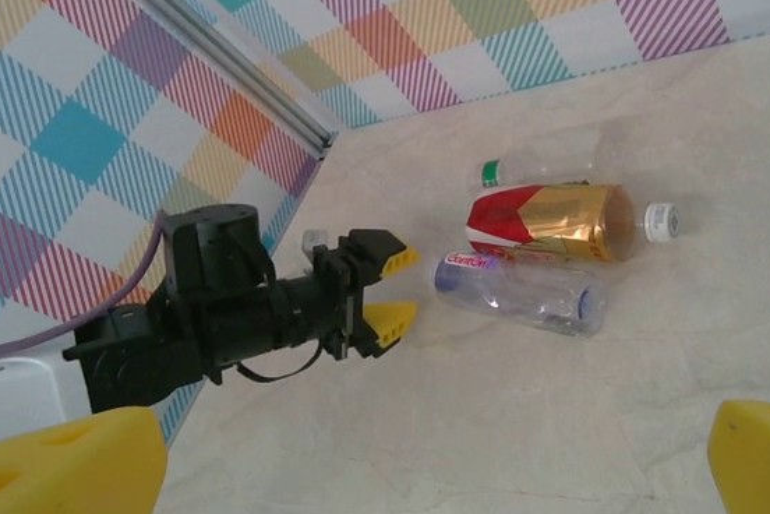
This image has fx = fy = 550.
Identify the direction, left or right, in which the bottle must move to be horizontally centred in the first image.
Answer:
left
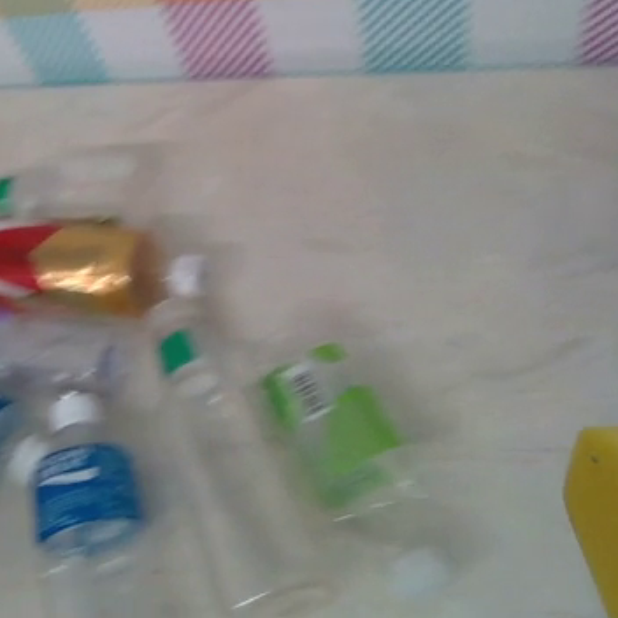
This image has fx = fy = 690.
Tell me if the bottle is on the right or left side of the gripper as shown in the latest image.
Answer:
left
